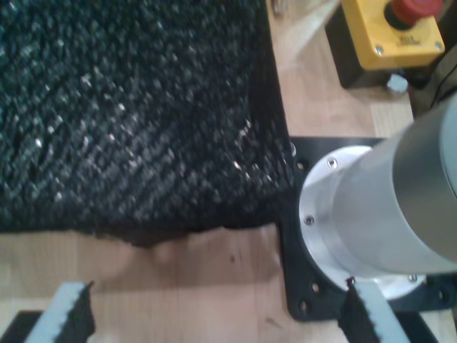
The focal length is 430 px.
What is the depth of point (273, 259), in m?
0.348
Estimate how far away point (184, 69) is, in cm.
26.5
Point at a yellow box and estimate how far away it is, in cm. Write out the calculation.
Position in the image: (389, 28)
Edges: (350, 35), (440, 35)
Size in pixels = 440 − 350 = 90 px
Physical size ≈ 7.0 cm
Distance from the camera = focal length × physical size ÷ size in pixels = 430 × 7.0 ÷ 90 = 33.4 cm
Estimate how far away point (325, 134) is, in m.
0.380
